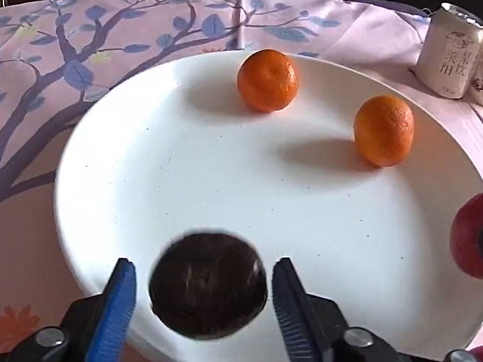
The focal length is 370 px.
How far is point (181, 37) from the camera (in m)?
0.355
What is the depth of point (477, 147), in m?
0.262
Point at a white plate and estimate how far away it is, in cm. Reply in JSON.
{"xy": [208, 167], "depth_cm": 22.5}
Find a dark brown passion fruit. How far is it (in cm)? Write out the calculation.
Position in the image: (208, 293)
Edges: (148, 292), (266, 279)
Apparent size = sqrt((266 - 148)^2 + (292 - 279)^2) = 119 px
Real size: about 3.8 cm
Depth = focal length * real size / apparent size = 370 * 3.8 / 119 = 11.8 cm
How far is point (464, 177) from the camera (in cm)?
19.6
